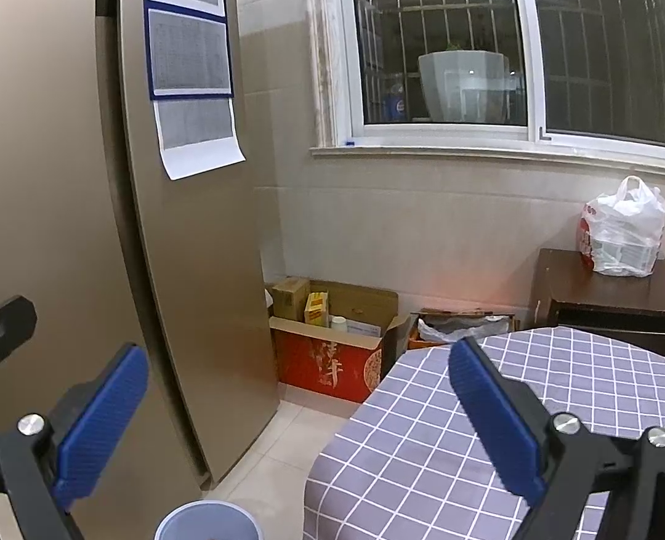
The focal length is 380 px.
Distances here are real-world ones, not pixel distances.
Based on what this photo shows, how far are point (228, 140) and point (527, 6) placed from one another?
3.591 ft

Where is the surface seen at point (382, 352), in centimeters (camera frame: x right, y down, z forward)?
(17.8, 29.2, 132.0)

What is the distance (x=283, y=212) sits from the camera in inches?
59.91

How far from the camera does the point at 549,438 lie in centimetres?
7.0

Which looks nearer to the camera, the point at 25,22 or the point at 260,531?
the point at 25,22

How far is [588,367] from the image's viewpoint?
18.62 inches

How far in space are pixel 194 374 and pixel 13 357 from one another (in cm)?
50.1

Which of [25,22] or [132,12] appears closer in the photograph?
[25,22]

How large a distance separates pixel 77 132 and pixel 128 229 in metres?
0.238

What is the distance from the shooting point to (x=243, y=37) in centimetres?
128.4

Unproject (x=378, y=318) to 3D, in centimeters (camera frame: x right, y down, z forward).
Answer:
(18.6, 19.1, 150.0)

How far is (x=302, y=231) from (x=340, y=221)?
0.582ft

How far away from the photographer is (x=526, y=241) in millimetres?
1170

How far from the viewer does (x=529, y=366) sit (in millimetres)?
505

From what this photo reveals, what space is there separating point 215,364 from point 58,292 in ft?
1.756

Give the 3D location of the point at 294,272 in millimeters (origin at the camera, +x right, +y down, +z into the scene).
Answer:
(-163, 11, 1610)

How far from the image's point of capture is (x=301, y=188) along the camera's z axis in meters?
1.447

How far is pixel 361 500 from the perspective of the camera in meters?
0.327

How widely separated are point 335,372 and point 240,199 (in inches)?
30.05

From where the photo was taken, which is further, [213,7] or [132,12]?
[213,7]

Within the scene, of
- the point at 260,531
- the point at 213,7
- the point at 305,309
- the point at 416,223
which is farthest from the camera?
the point at 305,309

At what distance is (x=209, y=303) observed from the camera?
943 mm

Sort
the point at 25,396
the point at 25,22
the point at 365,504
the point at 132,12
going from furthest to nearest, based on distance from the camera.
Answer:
the point at 132,12
the point at 25,396
the point at 25,22
the point at 365,504
